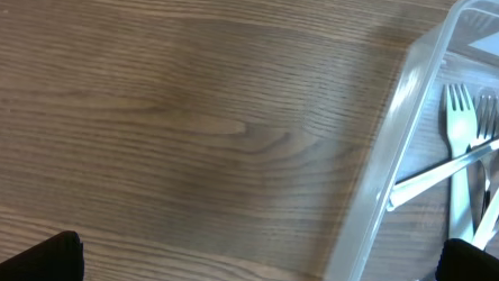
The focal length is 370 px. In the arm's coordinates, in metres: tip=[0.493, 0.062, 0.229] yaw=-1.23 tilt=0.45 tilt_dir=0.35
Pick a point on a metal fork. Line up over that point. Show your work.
Metal fork: pixel (490, 103)
Going straight down, the gripper lands at: (263, 158)
Gap right in the image ≈ 0.203 m
Gap up in the image ≈ 0.050 m
Image right, in the arm's axes = (cos(yaw), sin(yaw)) = (cos(-1.23), sin(-1.23)) = (0.334, -0.942)
Image up, in the arm's axes = (-sin(yaw), cos(yaw)) = (0.942, 0.334)
Move = gap right × image right + gap up × image up = 0.203 × (0.334, -0.942) + 0.050 × (0.942, 0.334) = (0.115, -0.175) m
Target = tip + move = (0.493, 0.062) + (0.115, -0.175) = (0.608, -0.113) m
Length of the move = √(0.115² + (-0.175)²) = 0.209 m
Lined up to begin with (within 0.02 m)? 0.209 ≥ 0.02, so no
